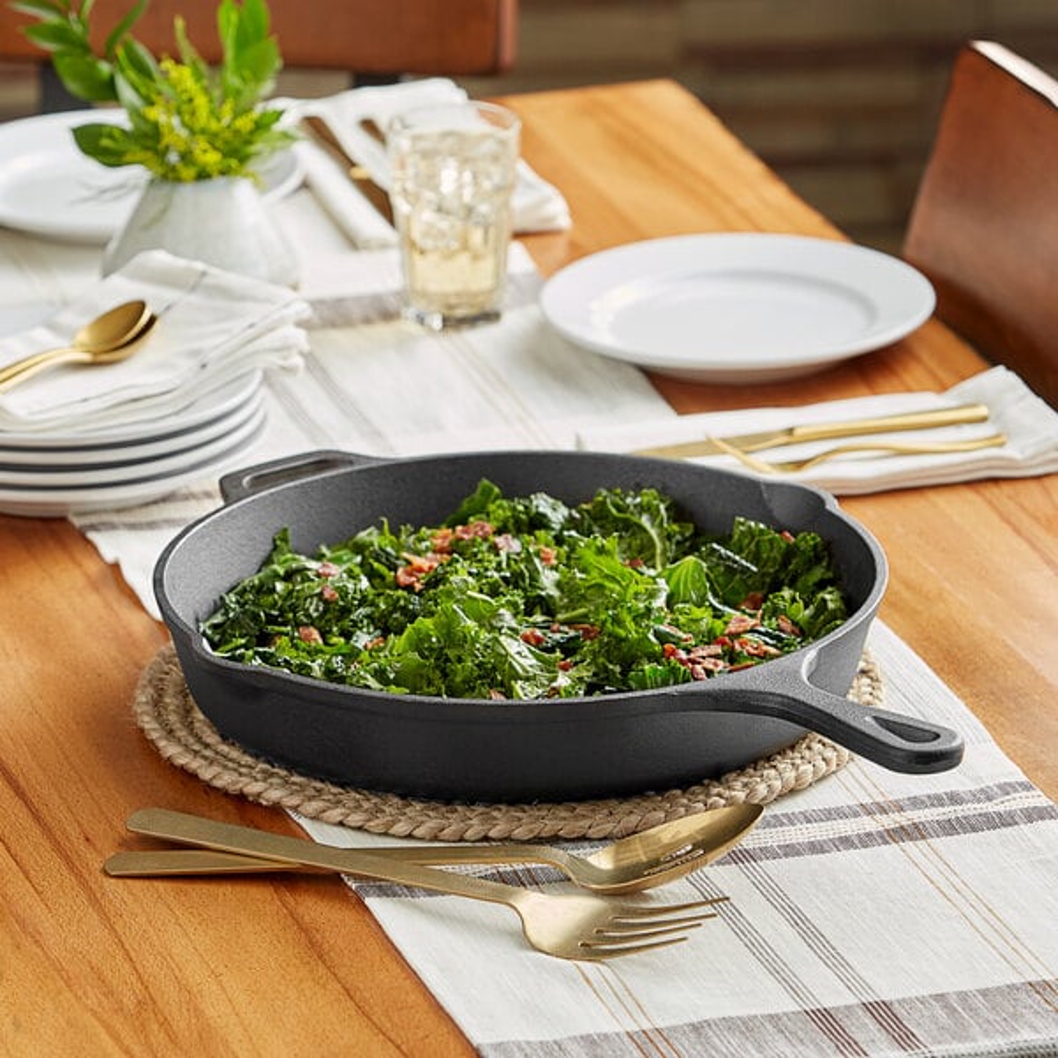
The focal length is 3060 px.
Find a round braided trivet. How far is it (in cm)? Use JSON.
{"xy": [462, 820], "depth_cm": 126.1}
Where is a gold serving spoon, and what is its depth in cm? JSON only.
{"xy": [586, 873], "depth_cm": 122.8}
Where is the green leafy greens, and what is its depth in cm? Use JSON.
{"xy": [531, 598], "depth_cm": 136.4}
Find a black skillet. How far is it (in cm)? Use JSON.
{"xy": [522, 727], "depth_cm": 123.2}
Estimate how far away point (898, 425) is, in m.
1.644
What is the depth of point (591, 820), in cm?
125.8
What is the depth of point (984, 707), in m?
1.372
